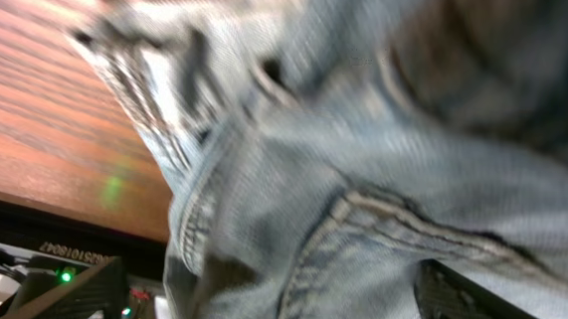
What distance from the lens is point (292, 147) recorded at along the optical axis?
3.84 inches

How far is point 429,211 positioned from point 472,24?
5.8 cm

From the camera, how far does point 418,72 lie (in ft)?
0.258

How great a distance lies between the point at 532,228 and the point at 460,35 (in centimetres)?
7.0

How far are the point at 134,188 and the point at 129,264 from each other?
8.9cm

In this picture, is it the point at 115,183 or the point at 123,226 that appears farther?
the point at 123,226

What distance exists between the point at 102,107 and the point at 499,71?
121 millimetres

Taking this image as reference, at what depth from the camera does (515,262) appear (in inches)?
4.40

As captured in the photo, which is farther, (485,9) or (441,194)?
(441,194)

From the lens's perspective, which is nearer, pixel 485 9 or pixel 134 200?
pixel 485 9

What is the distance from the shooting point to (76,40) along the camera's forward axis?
0.294 feet

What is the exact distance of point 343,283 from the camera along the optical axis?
0.436 ft

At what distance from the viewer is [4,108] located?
0.405ft

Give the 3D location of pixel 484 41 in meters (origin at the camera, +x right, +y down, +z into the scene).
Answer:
(0.044, -0.026, 0.072)

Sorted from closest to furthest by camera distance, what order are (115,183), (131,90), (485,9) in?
1. (485,9)
2. (131,90)
3. (115,183)

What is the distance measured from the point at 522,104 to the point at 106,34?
110 mm

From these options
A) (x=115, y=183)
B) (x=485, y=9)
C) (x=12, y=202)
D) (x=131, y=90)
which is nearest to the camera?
(x=485, y=9)

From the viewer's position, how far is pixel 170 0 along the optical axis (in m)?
0.075

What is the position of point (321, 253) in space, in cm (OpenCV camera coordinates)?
(1.4, 3.6, 12.3)

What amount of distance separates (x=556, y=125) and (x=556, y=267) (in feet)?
0.193

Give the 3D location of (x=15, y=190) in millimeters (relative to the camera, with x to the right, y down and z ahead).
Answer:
(-168, 19, 194)

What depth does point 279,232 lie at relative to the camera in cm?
11.9

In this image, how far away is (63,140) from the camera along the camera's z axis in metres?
0.137
